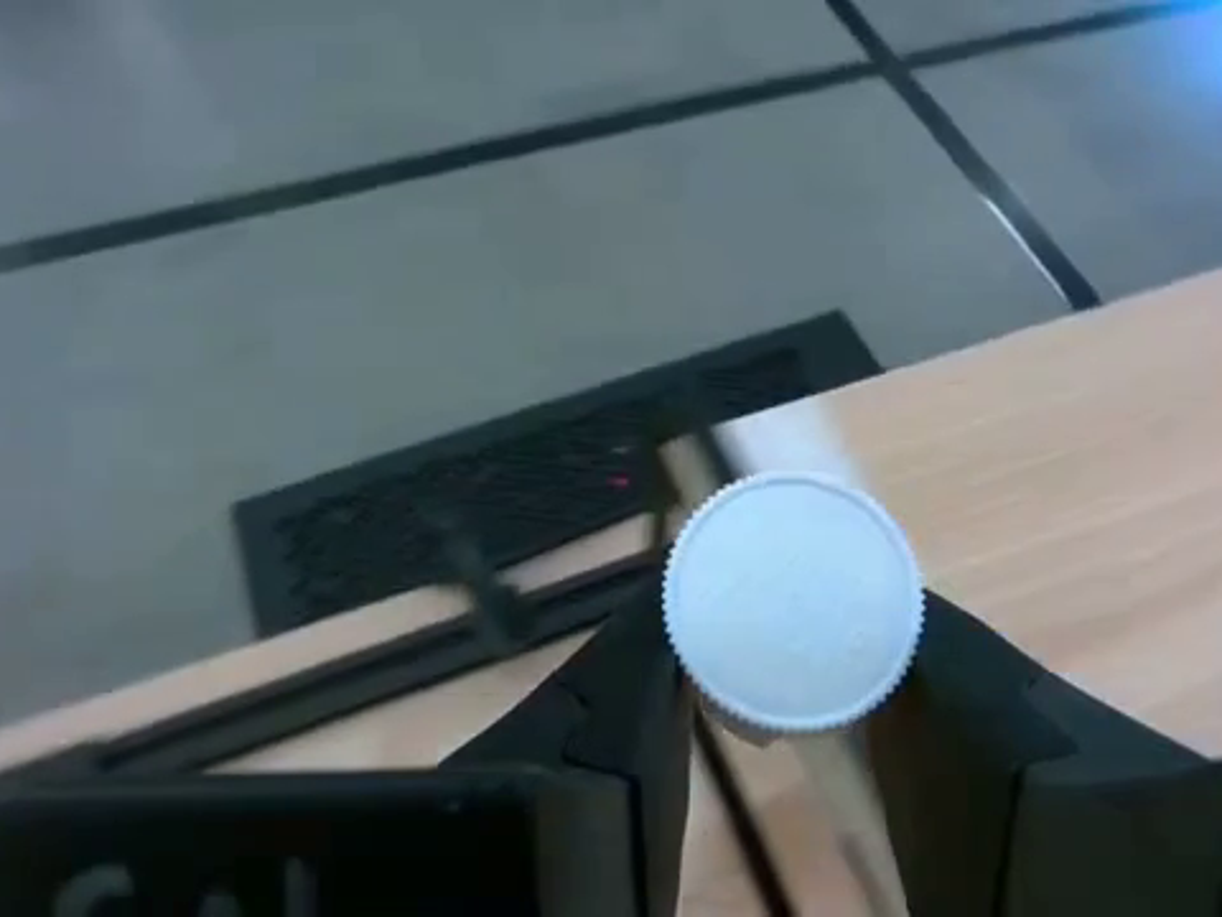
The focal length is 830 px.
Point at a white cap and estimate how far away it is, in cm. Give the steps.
Pixel: (793, 571)
Endpoints: (665, 603), (922, 603)
Apparent size = 922 - 665 = 257 px
Physical size: about 2.6 cm
Depth = focal length * physical size / apparent size = 830 * 2.6 / 257 = 8.4 cm
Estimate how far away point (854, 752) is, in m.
0.207
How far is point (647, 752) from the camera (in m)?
0.067
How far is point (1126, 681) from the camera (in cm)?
22.0
